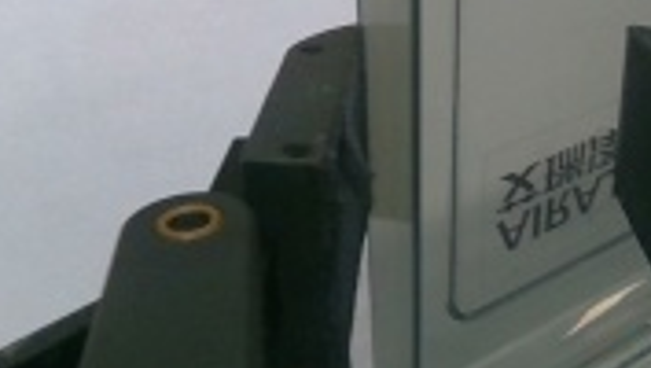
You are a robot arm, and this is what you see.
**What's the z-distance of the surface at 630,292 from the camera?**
14.0 centimetres

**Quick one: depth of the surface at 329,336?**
7.9 centimetres

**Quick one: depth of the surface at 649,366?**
12.6 centimetres

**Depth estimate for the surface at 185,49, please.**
19.8 centimetres

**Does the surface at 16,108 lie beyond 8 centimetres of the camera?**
Yep

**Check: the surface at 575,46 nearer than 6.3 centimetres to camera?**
Nope

